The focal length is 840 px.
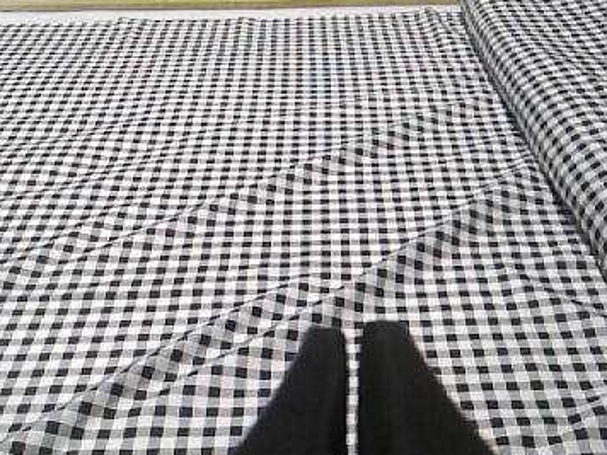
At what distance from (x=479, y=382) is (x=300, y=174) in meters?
0.375

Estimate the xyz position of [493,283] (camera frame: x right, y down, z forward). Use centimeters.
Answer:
(18.4, 5.5, 80.5)

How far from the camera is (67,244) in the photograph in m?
0.900

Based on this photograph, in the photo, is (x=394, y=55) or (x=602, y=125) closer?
(x=602, y=125)

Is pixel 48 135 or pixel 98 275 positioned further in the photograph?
pixel 48 135

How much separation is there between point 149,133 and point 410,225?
1.301ft

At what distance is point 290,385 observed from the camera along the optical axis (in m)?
0.095

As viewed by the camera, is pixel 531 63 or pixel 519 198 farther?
pixel 531 63

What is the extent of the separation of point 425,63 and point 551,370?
64.3 cm

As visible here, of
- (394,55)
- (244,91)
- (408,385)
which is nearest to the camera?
(408,385)

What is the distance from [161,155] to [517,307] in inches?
19.40

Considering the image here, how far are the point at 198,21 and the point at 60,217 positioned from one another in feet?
1.930

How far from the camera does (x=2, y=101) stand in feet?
3.934

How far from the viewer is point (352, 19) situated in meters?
1.399

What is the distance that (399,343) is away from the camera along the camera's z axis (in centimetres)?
10.8

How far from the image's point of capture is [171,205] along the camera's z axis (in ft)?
3.126

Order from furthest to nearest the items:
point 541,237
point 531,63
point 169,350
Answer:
point 531,63 > point 541,237 > point 169,350

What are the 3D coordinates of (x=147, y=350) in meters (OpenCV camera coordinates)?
(-0.137, 0.108, 0.757)

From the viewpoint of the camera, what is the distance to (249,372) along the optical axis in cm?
72.6

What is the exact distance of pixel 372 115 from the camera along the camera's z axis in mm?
1103

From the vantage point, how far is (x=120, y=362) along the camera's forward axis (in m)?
0.747

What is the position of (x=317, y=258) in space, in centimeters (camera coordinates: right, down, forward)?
(1.5, 3.2, 85.5)

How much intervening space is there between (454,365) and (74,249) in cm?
41.7
